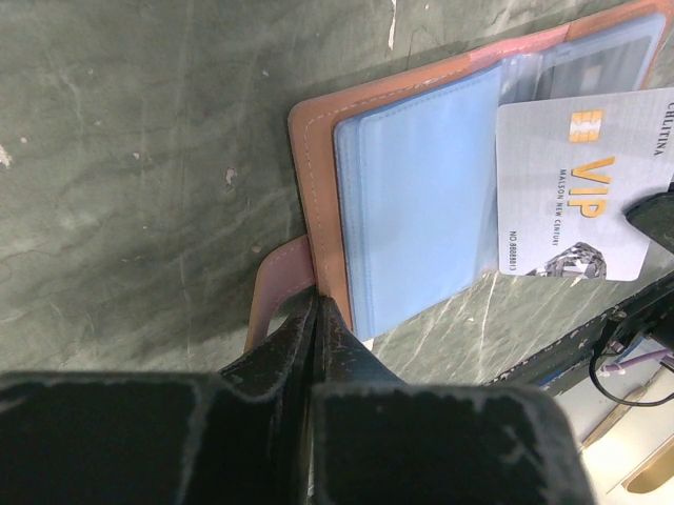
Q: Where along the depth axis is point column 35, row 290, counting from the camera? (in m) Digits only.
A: 0.098
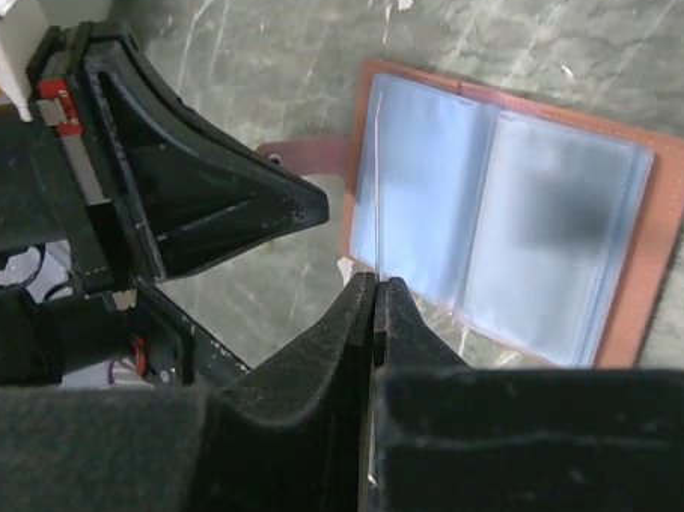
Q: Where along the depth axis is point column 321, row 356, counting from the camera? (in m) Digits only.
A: 0.094
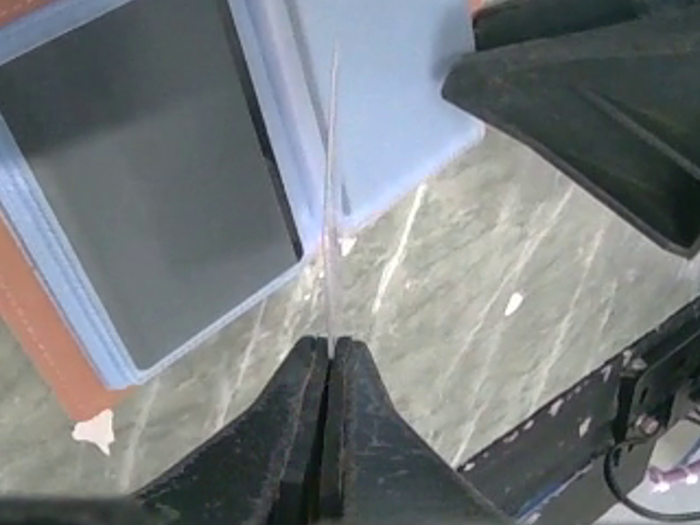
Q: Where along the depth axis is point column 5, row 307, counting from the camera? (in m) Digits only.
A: 0.193
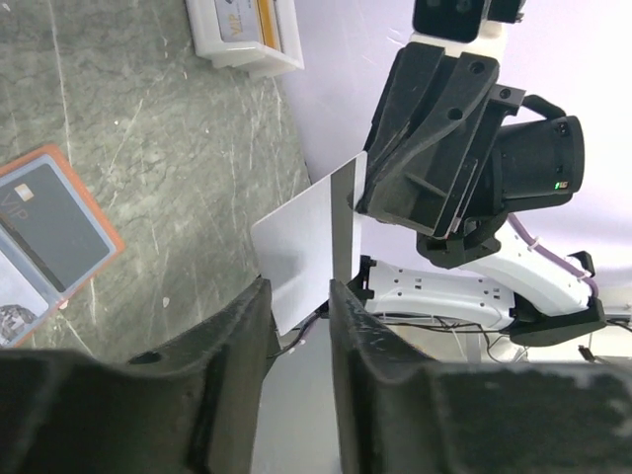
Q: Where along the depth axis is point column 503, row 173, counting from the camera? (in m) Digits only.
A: 0.280
